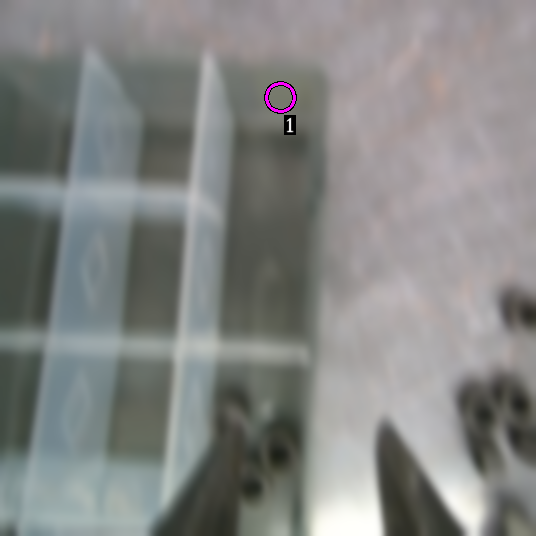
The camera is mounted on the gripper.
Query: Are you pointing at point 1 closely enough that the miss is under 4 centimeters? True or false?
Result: false
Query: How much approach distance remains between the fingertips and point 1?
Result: about 14.6 centimeters
